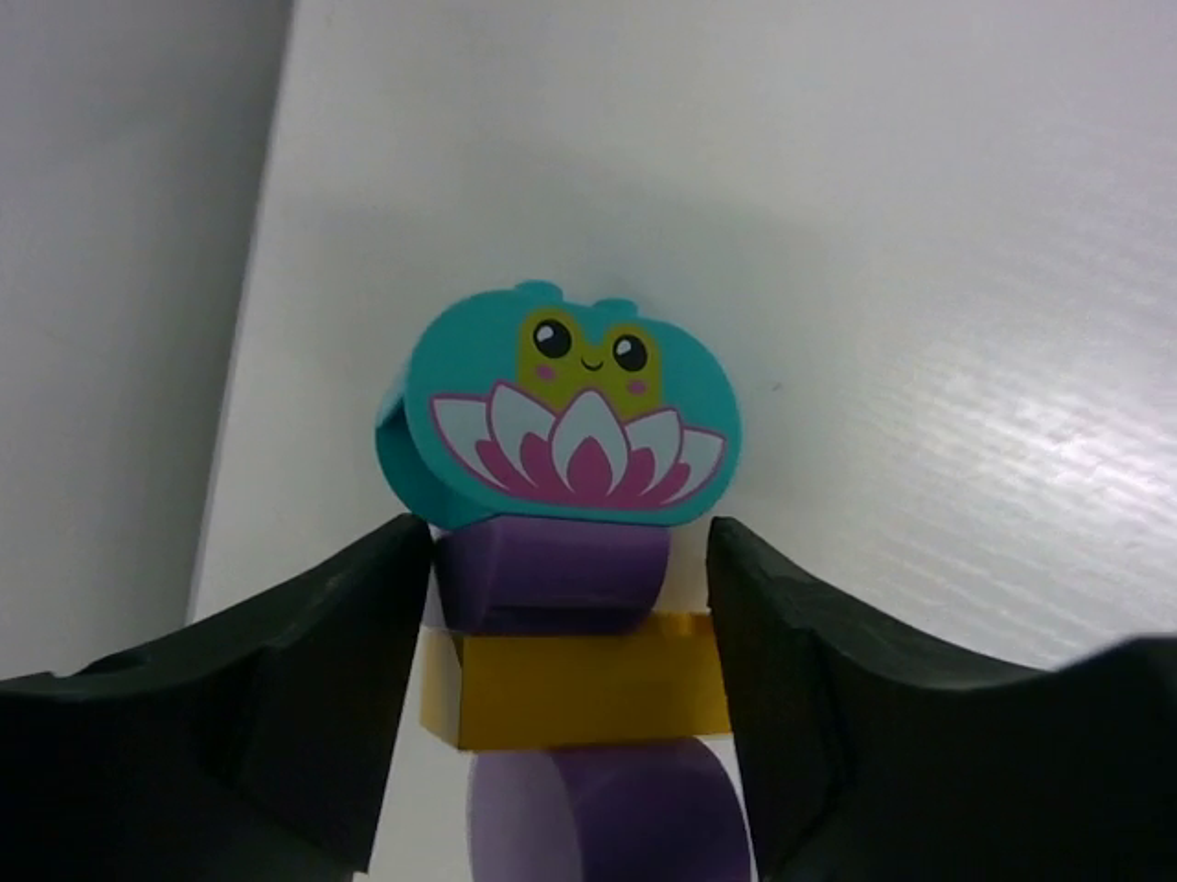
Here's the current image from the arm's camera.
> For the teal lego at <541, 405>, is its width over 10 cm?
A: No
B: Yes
A
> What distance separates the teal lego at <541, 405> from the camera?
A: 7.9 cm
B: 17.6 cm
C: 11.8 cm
C
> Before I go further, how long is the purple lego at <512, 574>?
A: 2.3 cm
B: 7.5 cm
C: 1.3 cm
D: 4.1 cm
D
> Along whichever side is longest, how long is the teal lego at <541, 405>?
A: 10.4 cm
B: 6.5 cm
B
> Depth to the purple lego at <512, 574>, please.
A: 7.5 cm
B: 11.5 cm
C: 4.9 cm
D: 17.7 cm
B
